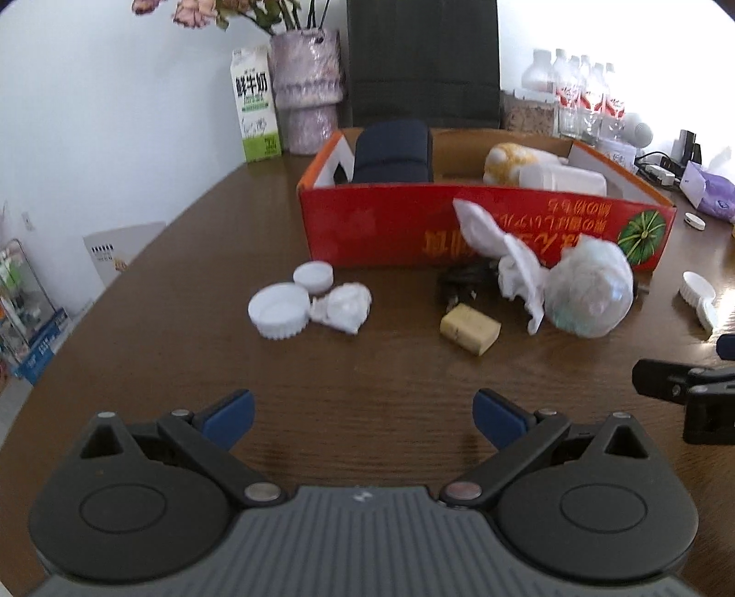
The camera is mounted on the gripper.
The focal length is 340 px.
straight-line distance point (132, 405) to point (555, 365) (millimeters) = 270
point (377, 77) camera distance (millimeters) = 488
point-to-point distance point (211, 252)–point (377, 77) (millimeters) = 412
straight-line distance point (159, 223) to point (385, 70) (millimeters) = 740
range to point (211, 252) (millimeters) = 326
point (555, 365) z-depth (millimeters) = 183
distance from camera to point (385, 70) (millimeters) = 479
